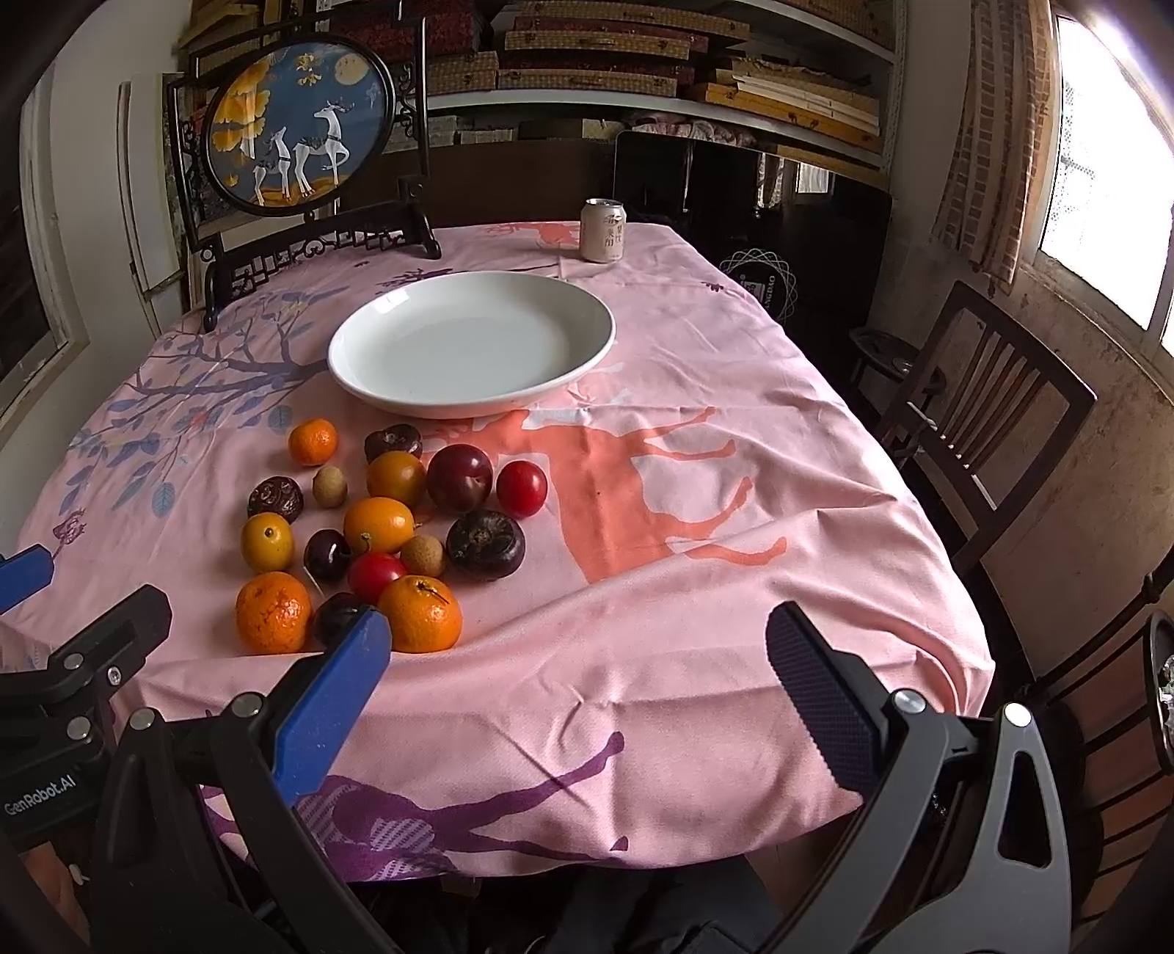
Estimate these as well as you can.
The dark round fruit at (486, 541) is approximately 4.1 centimeters in width.
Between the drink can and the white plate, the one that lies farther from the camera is the drink can.
